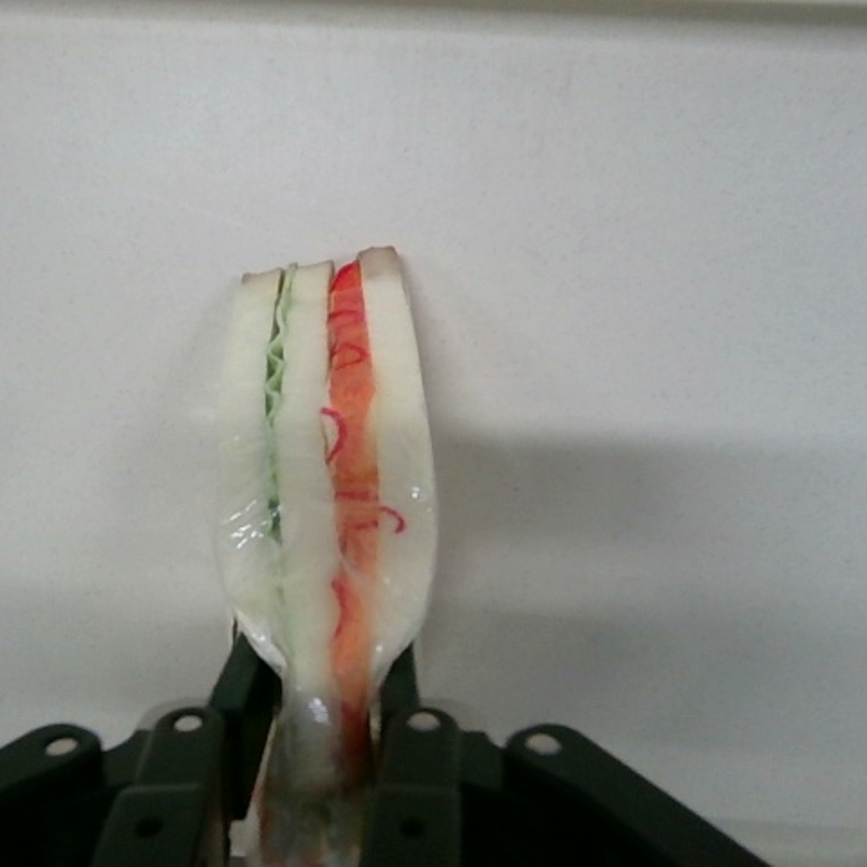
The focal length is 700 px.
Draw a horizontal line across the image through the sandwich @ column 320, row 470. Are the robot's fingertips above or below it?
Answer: below
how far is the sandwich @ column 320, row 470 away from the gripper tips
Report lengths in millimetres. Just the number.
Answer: 52
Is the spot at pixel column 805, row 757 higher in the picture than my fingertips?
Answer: no
